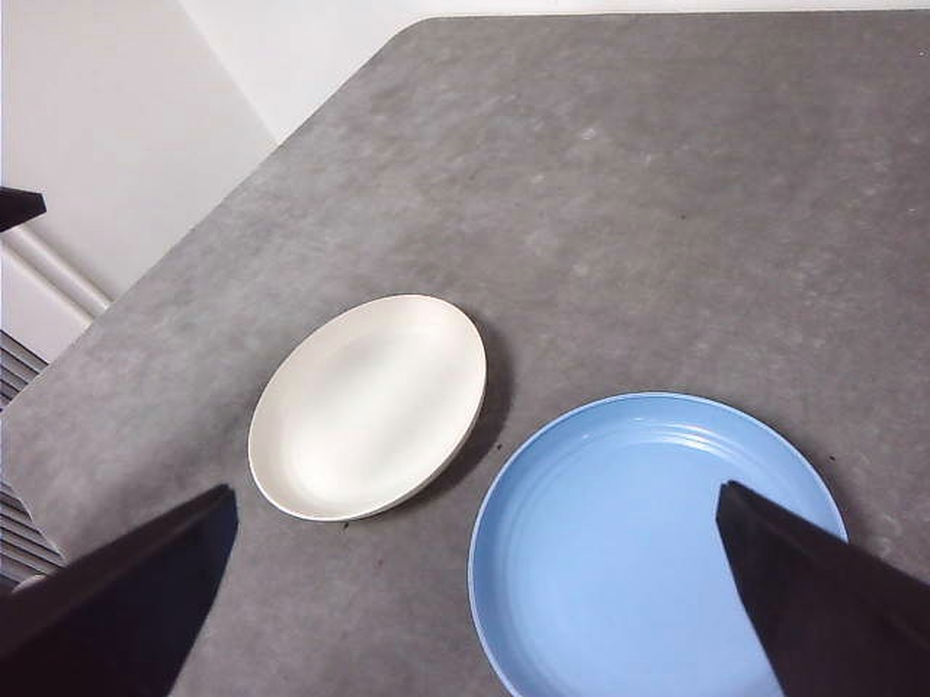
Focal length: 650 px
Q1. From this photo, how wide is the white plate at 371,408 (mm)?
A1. 199

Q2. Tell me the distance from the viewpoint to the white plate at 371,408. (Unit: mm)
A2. 517

